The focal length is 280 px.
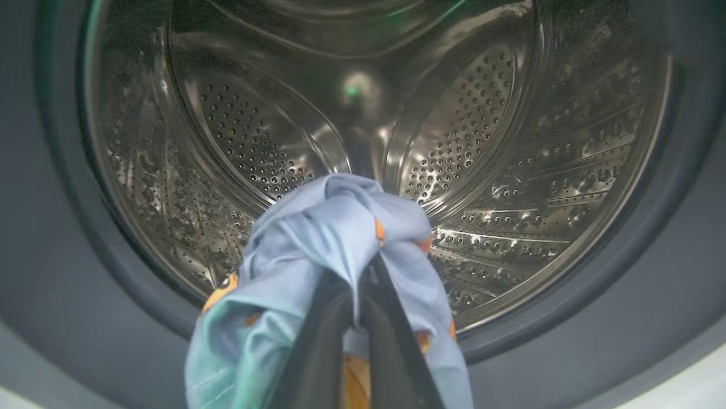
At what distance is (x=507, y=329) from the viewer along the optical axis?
20.2 cm

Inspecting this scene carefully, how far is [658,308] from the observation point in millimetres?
134

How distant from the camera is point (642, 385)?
0.131 metres

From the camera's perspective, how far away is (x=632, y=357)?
13.9 centimetres

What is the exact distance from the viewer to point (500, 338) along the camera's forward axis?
0.201 m

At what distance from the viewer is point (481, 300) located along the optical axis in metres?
0.233

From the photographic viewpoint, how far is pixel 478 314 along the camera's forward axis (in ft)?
0.740

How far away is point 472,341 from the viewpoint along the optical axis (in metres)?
0.212

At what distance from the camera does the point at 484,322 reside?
0.217 metres
